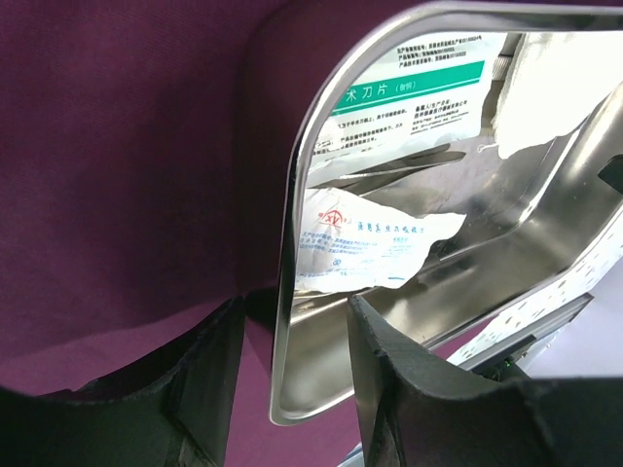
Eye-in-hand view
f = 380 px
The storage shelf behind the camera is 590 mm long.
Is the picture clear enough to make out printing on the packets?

Yes, the image is fairly sharp and the larger printing on the packets can be made out.

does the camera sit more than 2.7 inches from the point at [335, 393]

yes

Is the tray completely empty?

No, there are packets and other items in it.

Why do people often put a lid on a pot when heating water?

A lid traps heat and steam, so the water boils faster.

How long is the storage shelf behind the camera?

The storage shelf is 590 mm long.

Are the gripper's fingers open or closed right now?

The gripper is open, with a clear gap between its two fingers.

